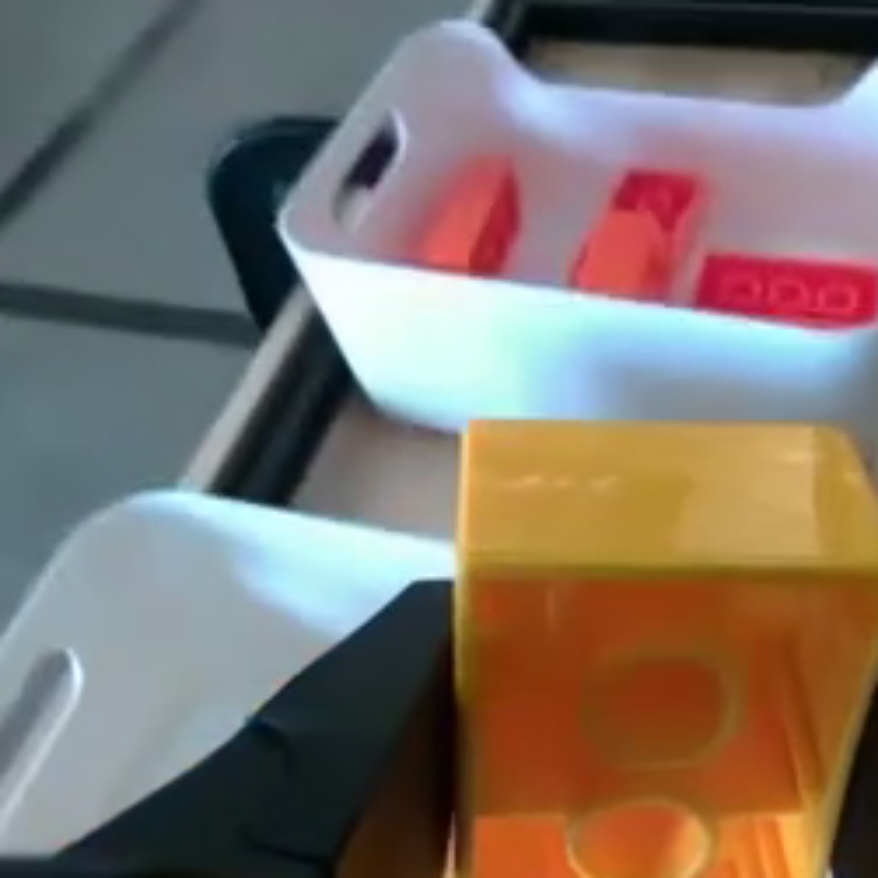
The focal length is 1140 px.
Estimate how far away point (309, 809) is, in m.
0.06
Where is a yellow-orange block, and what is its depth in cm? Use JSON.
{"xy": [655, 694], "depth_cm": 8.5}
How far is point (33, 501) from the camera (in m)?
1.56
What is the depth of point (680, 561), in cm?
7.9
